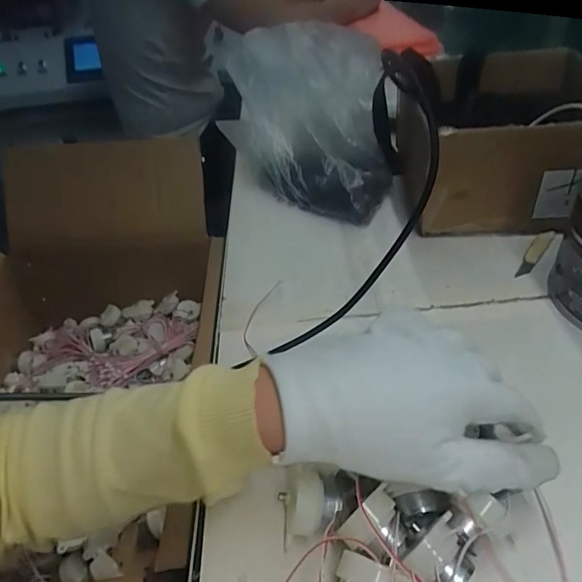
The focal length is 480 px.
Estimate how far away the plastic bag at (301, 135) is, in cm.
56.3
